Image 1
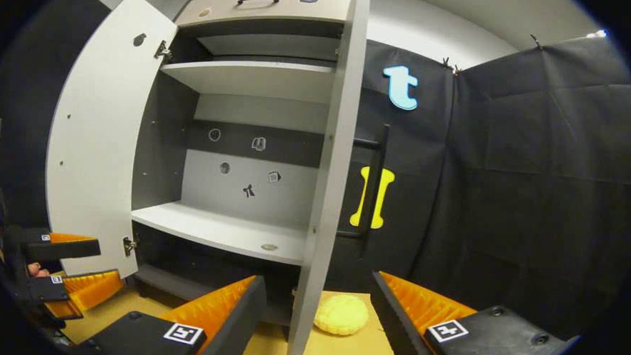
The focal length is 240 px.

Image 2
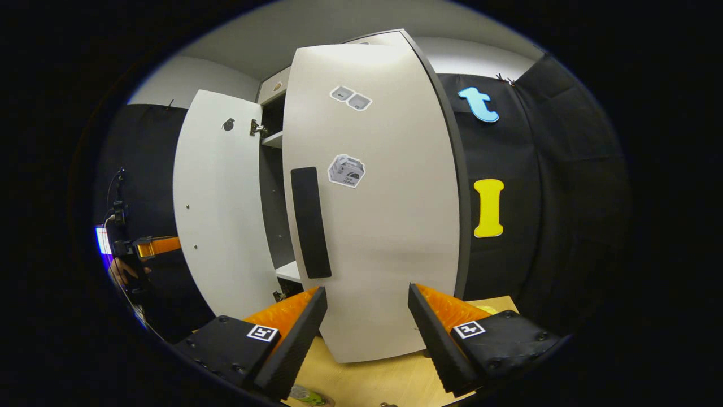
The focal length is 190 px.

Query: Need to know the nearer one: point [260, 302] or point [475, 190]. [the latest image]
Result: Point [260, 302] is the nearer one.
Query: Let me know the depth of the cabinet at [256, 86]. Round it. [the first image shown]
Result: Looks like 55 cm.
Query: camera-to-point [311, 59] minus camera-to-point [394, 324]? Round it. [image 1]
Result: 57 cm behind.
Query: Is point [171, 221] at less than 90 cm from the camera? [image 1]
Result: yes
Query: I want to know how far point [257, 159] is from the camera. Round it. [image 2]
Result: Point [257, 159] sits about 43 cm away.
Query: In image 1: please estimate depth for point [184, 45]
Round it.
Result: Somewhere near 48 cm.
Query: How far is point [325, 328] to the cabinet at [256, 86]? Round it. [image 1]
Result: About 81 cm apart.
